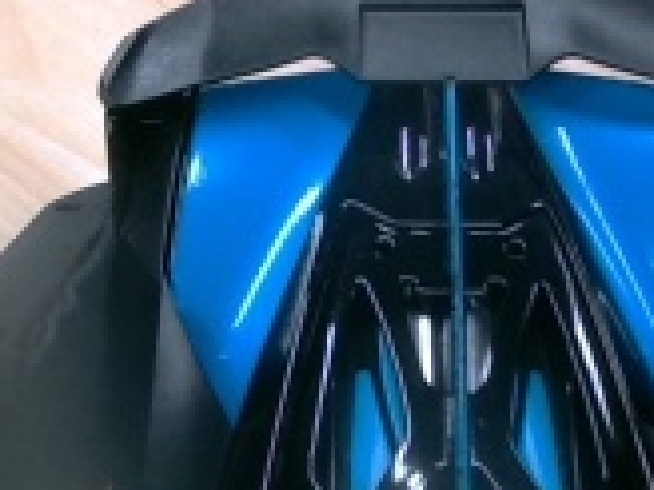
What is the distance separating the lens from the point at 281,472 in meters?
0.076

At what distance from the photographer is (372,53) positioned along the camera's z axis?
78 millimetres

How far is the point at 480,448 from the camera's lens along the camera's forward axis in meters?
0.075

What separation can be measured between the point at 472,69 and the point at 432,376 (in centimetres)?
2.7

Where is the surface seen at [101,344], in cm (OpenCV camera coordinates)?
(-2.0, 0.9, 7.9)

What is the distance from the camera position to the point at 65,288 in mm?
73

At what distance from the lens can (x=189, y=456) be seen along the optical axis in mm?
76

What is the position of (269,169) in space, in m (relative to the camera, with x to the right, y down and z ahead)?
(-0.005, -0.007, 0.079)

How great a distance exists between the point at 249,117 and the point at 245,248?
13 millimetres

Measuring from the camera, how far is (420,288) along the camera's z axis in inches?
3.04

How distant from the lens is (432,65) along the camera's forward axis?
0.255 ft

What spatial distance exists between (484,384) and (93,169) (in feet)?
0.331

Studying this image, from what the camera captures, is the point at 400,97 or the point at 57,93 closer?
the point at 400,97

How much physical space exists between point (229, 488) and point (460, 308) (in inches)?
0.98

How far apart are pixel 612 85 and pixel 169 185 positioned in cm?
4.2

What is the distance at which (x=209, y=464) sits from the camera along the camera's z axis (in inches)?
2.99

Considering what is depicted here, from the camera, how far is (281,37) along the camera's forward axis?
0.262ft

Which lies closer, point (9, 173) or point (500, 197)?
point (500, 197)

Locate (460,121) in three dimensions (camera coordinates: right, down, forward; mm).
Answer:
(12, -11, 77)
